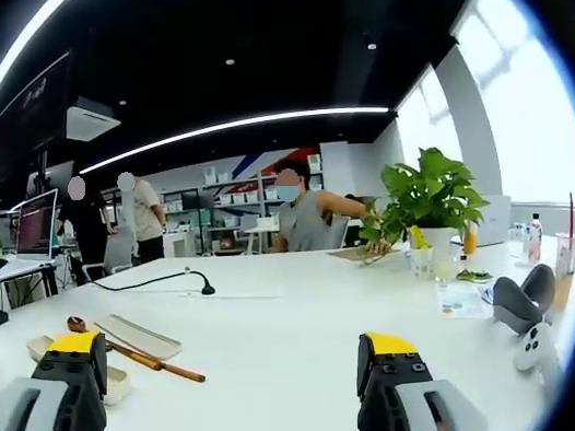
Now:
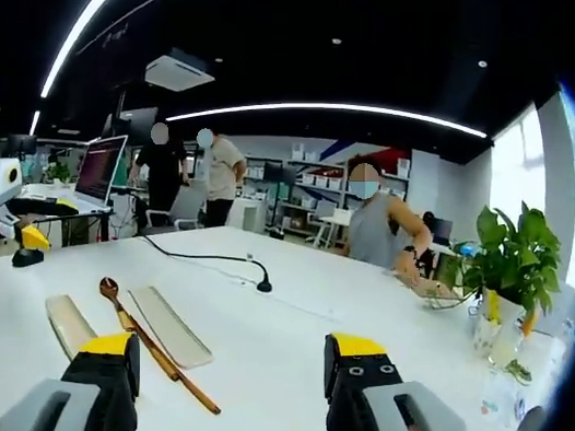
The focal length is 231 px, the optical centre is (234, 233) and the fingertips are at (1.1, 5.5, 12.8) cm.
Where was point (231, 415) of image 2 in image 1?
[214, 379]
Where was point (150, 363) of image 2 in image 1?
[132, 364]
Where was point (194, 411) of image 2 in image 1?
[180, 386]
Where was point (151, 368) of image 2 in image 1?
[134, 367]
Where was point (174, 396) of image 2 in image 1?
[159, 381]
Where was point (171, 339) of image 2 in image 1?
[144, 344]
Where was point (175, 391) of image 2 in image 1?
[160, 377]
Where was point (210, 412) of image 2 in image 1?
[196, 382]
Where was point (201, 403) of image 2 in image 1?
[186, 377]
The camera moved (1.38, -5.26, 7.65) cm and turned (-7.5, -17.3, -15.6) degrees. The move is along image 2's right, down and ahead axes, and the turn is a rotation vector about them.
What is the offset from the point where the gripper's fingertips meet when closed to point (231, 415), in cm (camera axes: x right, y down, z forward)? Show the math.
Same point in image 1: (214, 379)
Lens distortion: too large to triangulate
Depth ≈ 19.3 cm
Right of the camera ≈ -0.3 cm
Down from the camera ≈ 19.8 cm
From the fingertips = (right, down, depth) - fingertips = (-0.3, 19.8, 19.3) - (1.1, 5.5, 12.8) = (-1.4, 14.3, 6.5) cm
Would closing now pinch that exact spot? no
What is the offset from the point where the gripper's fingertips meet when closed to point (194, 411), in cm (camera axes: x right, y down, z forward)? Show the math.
Same point in image 1: (180, 386)
Lens distortion: too large to triangulate
Depth ≈ 19.0 cm
Right of the camera ≈ -4.3 cm
Down from the camera ≈ 19.2 cm
From the fingertips = (right, down, depth) - fingertips = (-4.3, 19.2, 19.0) - (1.1, 5.5, 12.8) = (-5.4, 13.7, 6.2) cm
Would closing now pinch that exact spot? no
